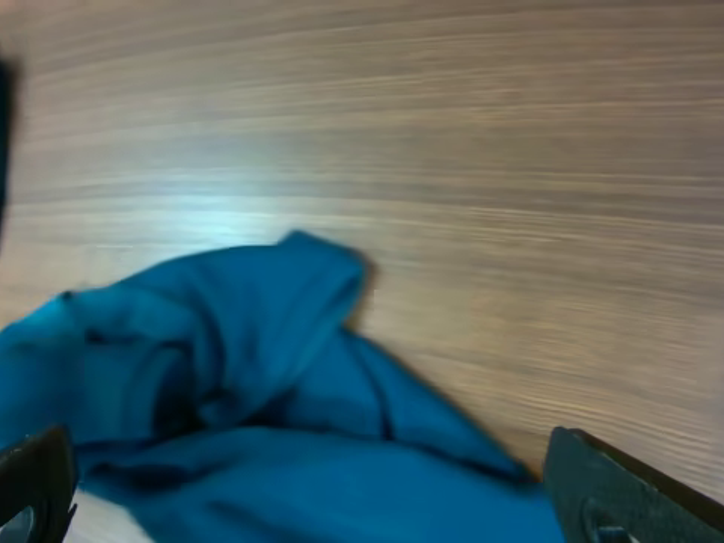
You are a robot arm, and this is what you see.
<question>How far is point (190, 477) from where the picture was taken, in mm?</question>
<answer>309</answer>
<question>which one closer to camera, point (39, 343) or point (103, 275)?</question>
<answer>point (39, 343)</answer>
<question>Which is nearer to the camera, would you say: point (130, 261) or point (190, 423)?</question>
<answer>point (190, 423)</answer>
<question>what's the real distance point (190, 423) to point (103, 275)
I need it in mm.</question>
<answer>172</answer>
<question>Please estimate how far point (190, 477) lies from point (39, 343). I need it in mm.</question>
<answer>159</answer>
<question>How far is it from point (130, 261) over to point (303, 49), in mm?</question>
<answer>232</answer>
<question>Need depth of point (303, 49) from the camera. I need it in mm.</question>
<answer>379</answer>
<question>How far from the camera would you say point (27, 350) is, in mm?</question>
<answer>334</answer>
